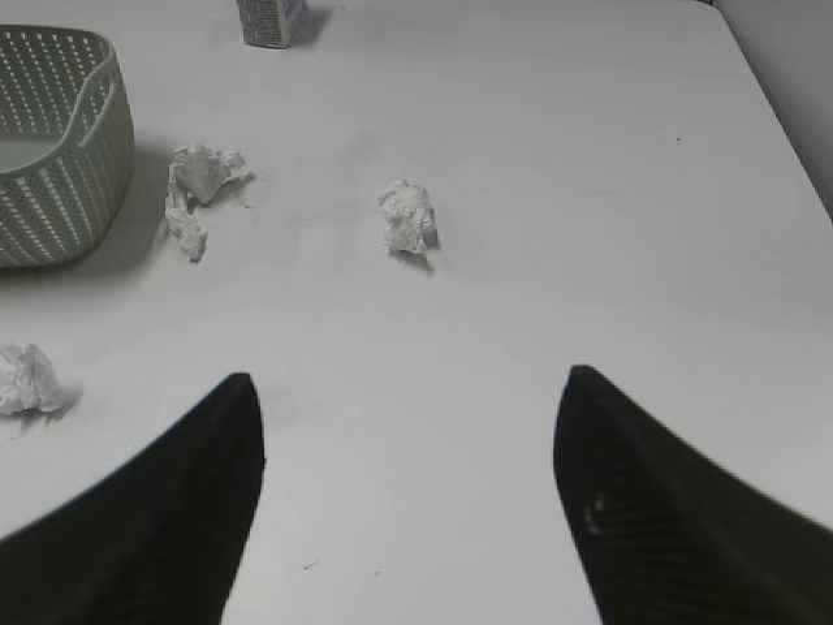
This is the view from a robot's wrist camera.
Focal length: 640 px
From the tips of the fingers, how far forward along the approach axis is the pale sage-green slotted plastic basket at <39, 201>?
The pale sage-green slotted plastic basket at <39, 201> is 0.242 meters ahead.
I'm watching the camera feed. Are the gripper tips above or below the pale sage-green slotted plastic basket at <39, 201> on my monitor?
The gripper tips appear below the pale sage-green slotted plastic basket at <39, 201> in the picture.
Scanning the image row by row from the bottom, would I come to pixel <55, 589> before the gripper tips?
Yes.
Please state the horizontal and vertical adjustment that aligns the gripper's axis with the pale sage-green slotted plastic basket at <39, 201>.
The sideways and vertical offset from the gripper's axis to the pale sage-green slotted plastic basket at <39, 201> is 0.197 meters to the left and 0.028 meters down.
